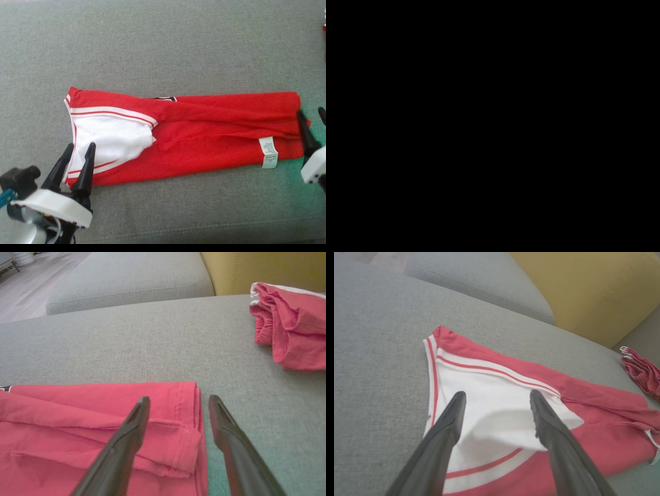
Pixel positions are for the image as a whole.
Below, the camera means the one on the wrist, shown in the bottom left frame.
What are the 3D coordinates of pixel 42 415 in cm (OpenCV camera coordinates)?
(-11.8, 4.1, 16.8)

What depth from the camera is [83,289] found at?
55.6 centimetres

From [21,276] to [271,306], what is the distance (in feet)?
10.446

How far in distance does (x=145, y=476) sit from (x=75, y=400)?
0.112m

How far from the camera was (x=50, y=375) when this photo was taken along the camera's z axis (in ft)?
0.764

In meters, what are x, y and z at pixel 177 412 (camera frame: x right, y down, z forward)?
(0.014, 0.037, 0.154)

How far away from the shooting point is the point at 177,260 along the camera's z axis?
1.948ft

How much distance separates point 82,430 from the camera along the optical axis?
162mm

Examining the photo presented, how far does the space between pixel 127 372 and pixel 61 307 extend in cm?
48.6

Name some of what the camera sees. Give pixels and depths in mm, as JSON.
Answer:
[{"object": "yellow cushion", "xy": [275, 269], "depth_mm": 394}]

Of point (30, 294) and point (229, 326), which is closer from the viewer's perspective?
point (229, 326)

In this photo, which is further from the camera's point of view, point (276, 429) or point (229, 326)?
point (229, 326)

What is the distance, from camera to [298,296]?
227 millimetres

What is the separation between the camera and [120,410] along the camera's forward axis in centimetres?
17.1

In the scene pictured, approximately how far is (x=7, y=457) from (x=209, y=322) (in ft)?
0.975

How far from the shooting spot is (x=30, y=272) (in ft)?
7.834

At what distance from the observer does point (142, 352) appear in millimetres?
235

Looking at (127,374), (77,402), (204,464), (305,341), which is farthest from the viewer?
(127,374)
